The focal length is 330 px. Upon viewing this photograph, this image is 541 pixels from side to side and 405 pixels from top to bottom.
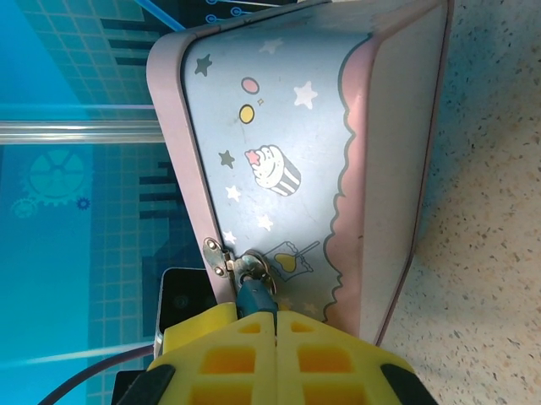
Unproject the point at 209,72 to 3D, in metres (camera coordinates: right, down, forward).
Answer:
(-0.019, -0.040, 0.098)

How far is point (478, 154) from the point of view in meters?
0.181

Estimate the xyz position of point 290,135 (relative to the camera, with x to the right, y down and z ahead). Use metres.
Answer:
(0.005, -0.020, 0.095)

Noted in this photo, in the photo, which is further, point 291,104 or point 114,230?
point 114,230

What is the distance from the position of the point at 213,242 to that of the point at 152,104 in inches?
27.62

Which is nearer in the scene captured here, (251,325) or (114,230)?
(251,325)

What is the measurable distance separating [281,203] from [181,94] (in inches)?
1.86

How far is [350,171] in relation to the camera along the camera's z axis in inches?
3.58

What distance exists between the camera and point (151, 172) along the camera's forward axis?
809 millimetres

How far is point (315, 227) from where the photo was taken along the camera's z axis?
10.7 centimetres

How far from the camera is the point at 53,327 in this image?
2.272 ft

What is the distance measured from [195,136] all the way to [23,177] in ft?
2.772

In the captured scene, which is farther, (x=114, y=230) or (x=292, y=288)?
(x=114, y=230)

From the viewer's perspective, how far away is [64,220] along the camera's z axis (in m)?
0.749

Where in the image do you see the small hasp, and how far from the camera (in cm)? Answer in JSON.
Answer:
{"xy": [217, 256], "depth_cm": 13.9}

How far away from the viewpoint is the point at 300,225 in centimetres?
10.9

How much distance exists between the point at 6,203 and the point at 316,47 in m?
0.894

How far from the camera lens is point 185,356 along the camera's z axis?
67mm
